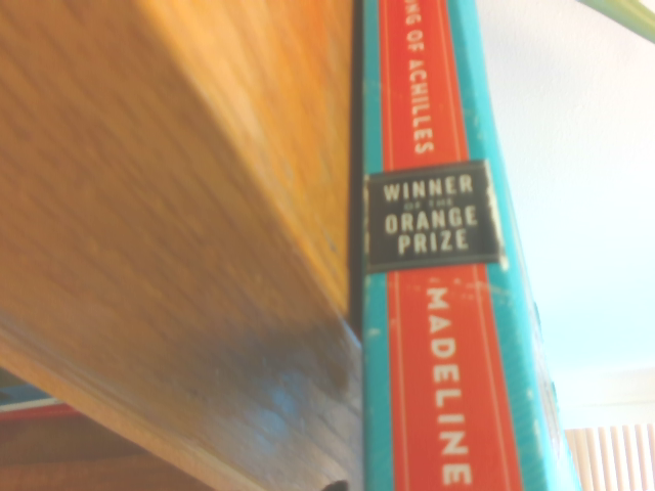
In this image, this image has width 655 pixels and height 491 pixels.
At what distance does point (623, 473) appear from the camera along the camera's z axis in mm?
923

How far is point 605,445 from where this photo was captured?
0.941m
